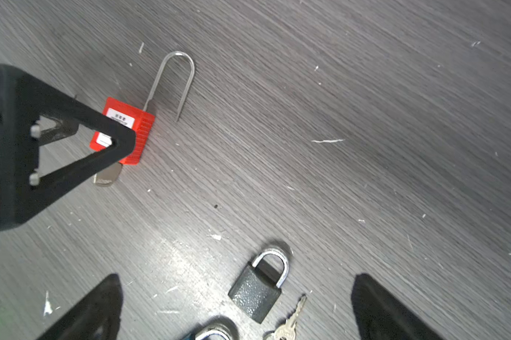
If the red padlock at [125, 113] slides right in the image, does the sideways gap between it and the key at [285, 332] get smaller? Yes.
After a horizontal flip of the picture, would the red padlock at [125, 113] sit further to the left or right than the black padlock at [256, 291]? Right.
